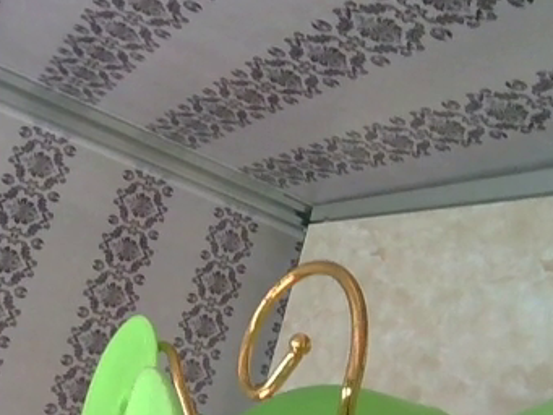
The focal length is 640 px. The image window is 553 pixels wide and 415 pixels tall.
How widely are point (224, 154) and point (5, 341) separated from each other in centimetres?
34.1

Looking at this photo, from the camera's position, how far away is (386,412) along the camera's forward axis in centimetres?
29.2

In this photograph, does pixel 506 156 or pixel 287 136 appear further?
pixel 287 136

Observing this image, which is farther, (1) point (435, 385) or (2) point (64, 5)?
(1) point (435, 385)

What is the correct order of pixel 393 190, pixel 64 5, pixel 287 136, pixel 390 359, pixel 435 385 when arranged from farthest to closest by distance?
pixel 393 190 > pixel 287 136 > pixel 390 359 > pixel 435 385 > pixel 64 5

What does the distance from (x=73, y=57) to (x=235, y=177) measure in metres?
0.280

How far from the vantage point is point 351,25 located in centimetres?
46.9

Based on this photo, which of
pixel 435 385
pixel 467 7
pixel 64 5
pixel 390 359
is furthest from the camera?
pixel 390 359

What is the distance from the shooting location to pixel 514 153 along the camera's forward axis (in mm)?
590

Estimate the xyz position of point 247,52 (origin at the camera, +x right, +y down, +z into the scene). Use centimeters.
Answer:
(-2.6, -12.7, 53.8)

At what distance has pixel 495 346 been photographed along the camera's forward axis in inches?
21.16

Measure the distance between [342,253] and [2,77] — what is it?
0.436m

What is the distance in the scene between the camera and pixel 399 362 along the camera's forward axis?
61.6 cm

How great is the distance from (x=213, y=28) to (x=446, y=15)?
0.584 feet

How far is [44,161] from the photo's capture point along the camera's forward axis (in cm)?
73.0

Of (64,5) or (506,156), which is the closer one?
(64,5)

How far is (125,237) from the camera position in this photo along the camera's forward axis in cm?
77.7

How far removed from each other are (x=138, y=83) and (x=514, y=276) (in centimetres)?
39.4

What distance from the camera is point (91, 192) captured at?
29.82 inches

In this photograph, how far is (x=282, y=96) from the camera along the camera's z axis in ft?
1.970

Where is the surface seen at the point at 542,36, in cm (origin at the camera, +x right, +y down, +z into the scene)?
(16.3, -10.6, 43.3)

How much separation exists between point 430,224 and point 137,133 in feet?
1.165

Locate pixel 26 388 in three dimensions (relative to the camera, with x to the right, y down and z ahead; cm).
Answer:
(-28.9, 20.9, 69.5)
